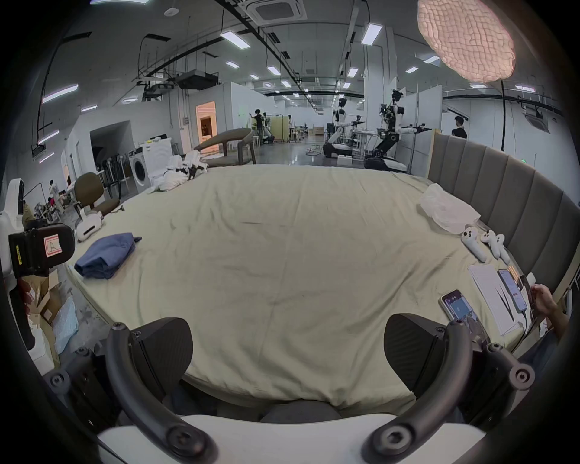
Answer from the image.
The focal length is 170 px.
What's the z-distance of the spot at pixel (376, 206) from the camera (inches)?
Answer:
Maybe 21.7 in.
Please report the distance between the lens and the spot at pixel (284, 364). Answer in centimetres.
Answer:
17.9 cm from the camera.
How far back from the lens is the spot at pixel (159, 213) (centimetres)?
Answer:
Approximately 55.3 cm.
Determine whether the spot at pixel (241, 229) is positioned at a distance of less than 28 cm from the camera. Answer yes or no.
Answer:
no
